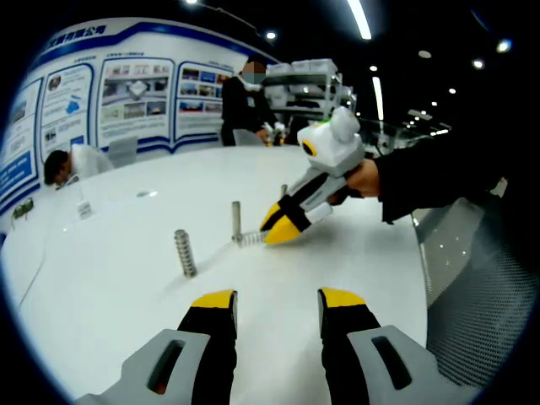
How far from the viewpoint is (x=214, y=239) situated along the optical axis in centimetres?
24.9

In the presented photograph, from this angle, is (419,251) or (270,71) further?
(270,71)

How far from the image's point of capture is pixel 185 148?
2088 millimetres

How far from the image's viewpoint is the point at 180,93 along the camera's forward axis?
168.0 cm

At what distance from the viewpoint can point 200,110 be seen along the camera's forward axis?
2.036 m

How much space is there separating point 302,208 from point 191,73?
2507 millimetres

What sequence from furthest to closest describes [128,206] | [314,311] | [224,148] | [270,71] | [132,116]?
[270,71]
[132,116]
[224,148]
[128,206]
[314,311]

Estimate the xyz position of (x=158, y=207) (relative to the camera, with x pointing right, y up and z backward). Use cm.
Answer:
(-24.1, -0.2, -31.8)

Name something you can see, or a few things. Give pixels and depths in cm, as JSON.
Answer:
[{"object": "bare pin", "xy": [237, 221], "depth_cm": 23.8}]

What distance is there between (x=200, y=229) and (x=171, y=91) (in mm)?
2242

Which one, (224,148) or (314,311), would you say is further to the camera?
(224,148)

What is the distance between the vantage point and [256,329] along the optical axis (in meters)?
0.131

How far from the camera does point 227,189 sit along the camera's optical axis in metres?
0.438

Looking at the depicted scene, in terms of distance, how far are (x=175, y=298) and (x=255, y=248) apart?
0.126 metres

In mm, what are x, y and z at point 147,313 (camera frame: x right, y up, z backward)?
(-125, -105, -120)

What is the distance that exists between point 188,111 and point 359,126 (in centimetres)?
239.0

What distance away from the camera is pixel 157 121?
63.35 inches

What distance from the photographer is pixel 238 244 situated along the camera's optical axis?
245 mm
